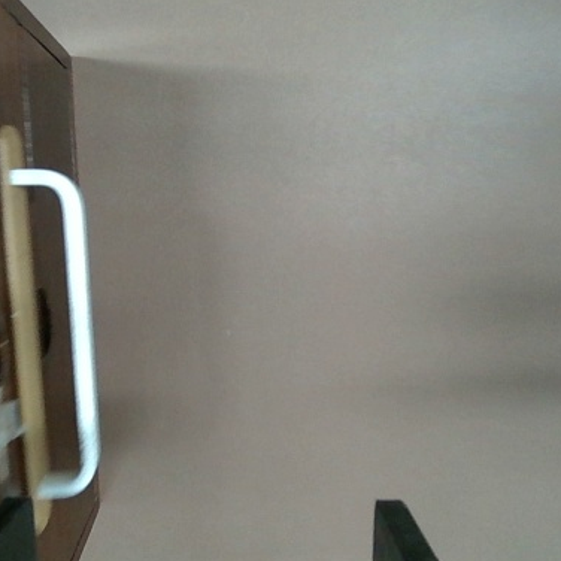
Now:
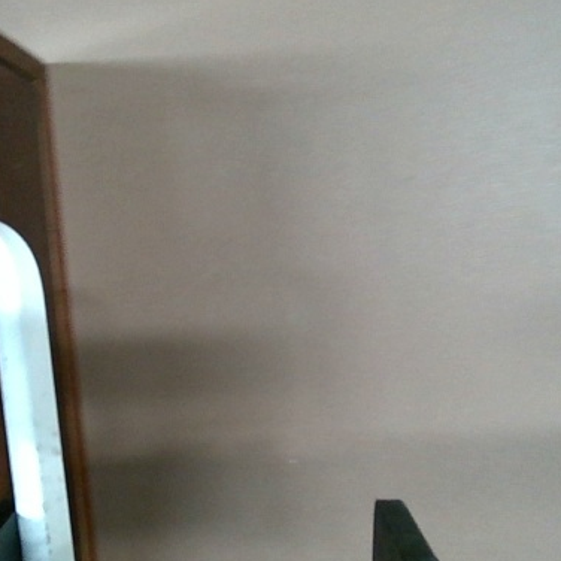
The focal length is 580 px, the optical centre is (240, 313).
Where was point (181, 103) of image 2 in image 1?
[167, 98]
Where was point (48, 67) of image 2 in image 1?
[71, 59]
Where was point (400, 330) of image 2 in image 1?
[297, 252]
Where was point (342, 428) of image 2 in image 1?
[260, 312]
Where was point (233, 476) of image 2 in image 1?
[190, 342]
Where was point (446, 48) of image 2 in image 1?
[333, 84]
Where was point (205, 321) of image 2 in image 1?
[176, 242]
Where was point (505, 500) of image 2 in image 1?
[351, 355]
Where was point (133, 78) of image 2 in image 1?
[135, 77]
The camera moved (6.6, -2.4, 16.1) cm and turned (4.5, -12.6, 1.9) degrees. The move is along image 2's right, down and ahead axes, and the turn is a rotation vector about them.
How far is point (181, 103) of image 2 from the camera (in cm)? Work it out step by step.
Match in image 1: (167, 98)
Lens distortion: small
With the camera's turn undone = (167, 98) rotated by (-4.5, 12.6, -1.9) degrees = (289, 150)
Shift in x = 289 - 181 = 108 px
Pixels from centre = 289 - 240 = 49 px
Depth = (focal length * move right - pixels from centre * move ahead) / shift = (580 * 6.6 - 49 * 16.1) / 108 = (3828 - 788.9) / 108 = 3039.1 / 108 = 28.1 cm
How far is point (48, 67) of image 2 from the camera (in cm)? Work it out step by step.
Match in image 1: (71, 59)
Lens distortion: small
With the camera's turn undone = (71, 59) rotated by (-4.5, 12.6, -1.9) degrees = (199, 124)
Shift in x = 199 - 48 = 151 px
Pixels from centre = 199 - 240 = -41 px
Depth = (focal length * move right - pixels from centre * move ahead) / shift = (580 * 6.6 - (-41) * 16.1) / 151 = (3828 - (-660.1)) / 151 = 4488.1 / 151 = 29.7 cm
